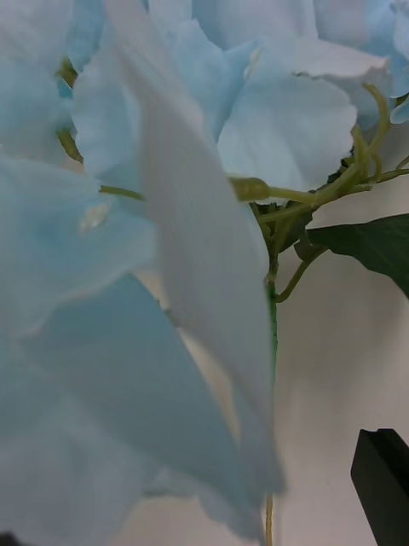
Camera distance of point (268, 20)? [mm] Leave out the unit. 64
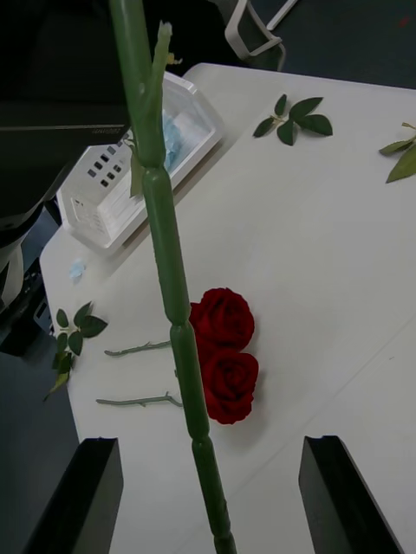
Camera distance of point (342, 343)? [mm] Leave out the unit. 369
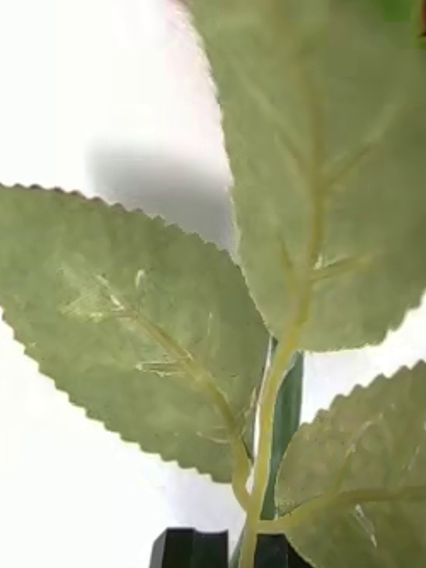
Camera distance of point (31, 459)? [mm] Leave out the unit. 145
